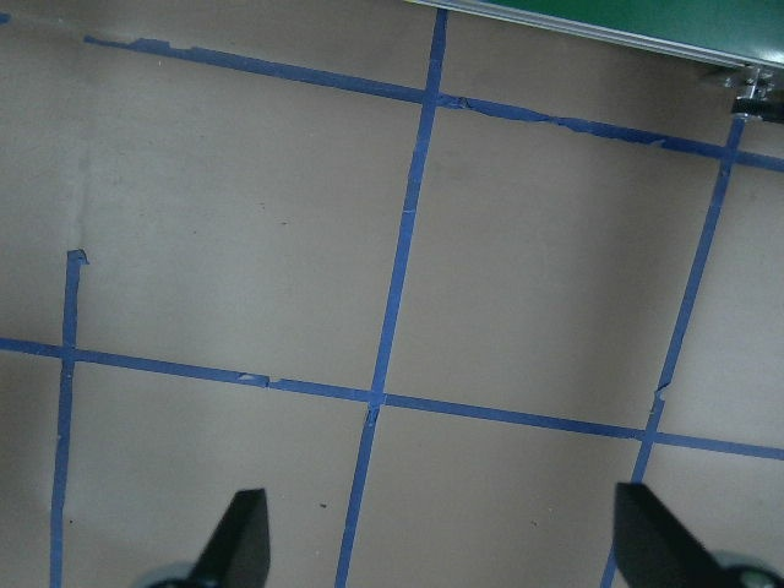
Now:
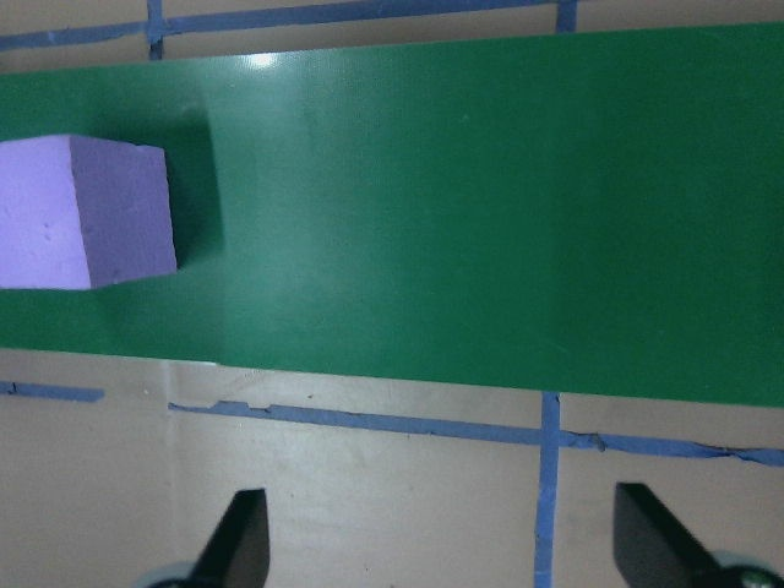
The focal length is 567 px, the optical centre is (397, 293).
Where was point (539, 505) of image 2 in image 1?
[415, 154]
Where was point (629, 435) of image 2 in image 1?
[487, 100]
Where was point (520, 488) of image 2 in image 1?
[402, 139]
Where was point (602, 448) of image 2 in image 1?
[467, 109]
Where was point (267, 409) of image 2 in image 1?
[189, 51]
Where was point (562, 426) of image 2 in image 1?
[441, 89]
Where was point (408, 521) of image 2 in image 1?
[307, 164]
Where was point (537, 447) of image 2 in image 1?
[419, 105]
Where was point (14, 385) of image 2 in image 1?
out of view
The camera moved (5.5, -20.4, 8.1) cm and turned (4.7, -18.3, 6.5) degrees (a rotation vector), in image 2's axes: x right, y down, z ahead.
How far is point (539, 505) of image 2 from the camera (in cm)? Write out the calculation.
Same point in image 1: (415, 154)
Lens distortion: small
Corrected for the turn = (415, 154) rotated by (-4.7, 18.3, -6.5) degrees = (588, 184)
Parallax in y = 184 - 505 = -321 px
Pixels from centre = 184 - 293 = -109 px
Depth = (focal length * move down - pixels from centre * move ahead) / parallax = (567 * (-20.4) - (-109) * 8.1) / (-321) = (-11566.8 - (-882.9)) / (-321) = -10683.9 / (-321) = 33.3 cm
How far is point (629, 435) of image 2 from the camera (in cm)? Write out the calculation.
Same point in image 1: (487, 100)
Lens distortion: small
Corrected for the turn = (487, 100) rotated by (-4.7, 18.3, -6.5) degrees = (661, 114)
Parallax in y = 114 - 435 = -321 px
Pixels from centre = 114 - 293 = -179 px
Depth = (focal length * move down - pixels from centre * move ahead) / parallax = (567 * (-20.4) - (-179) * 8.1) / (-321) = (-11566.8 - (-1449.9)) / (-321) = -10116.9 / (-321) = 31.5 cm
